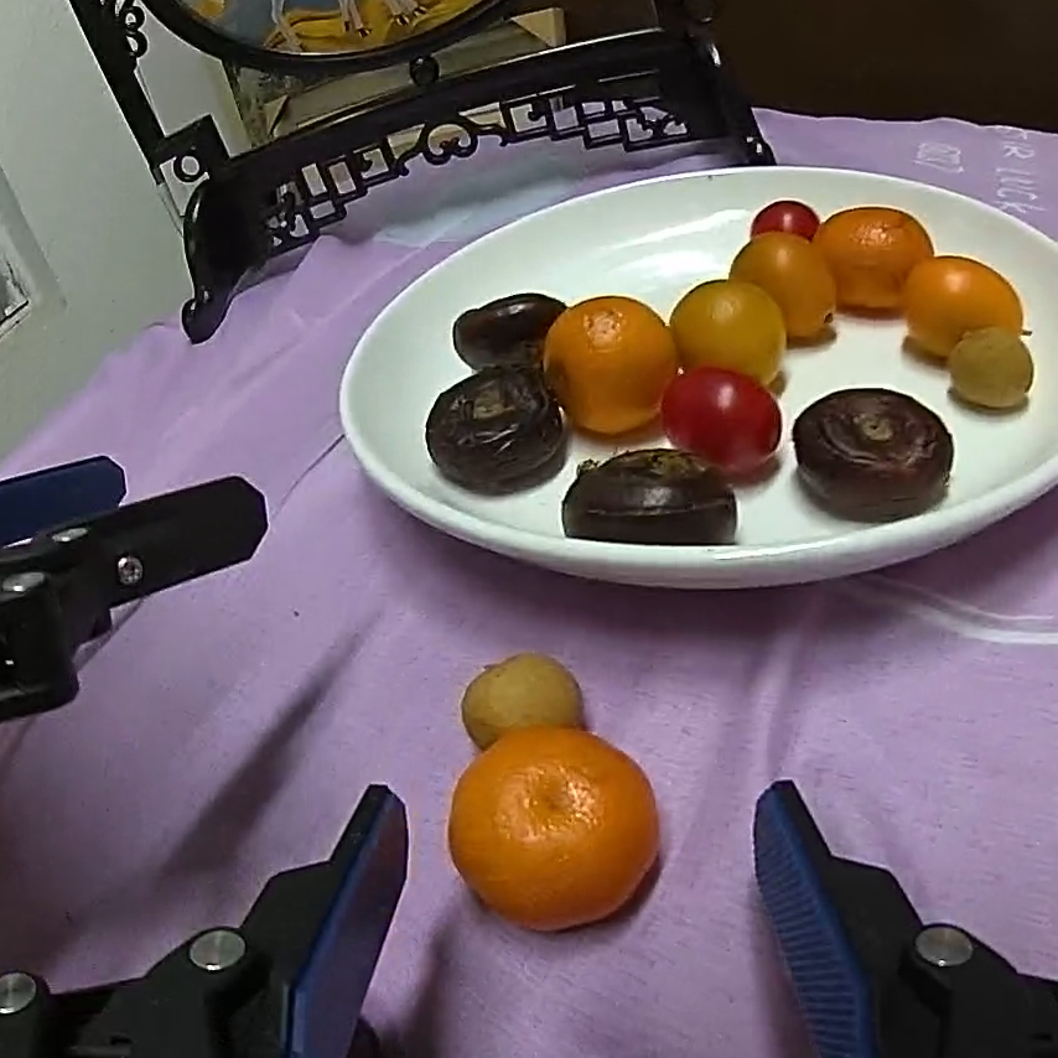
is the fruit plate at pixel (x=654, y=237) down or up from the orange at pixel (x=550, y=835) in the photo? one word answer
up
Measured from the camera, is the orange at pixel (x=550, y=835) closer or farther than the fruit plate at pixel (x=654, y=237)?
closer
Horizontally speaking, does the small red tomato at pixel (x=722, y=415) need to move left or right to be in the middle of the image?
left
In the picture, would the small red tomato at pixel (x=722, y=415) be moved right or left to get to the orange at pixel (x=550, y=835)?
left
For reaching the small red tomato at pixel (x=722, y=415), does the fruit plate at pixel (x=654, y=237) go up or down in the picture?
down
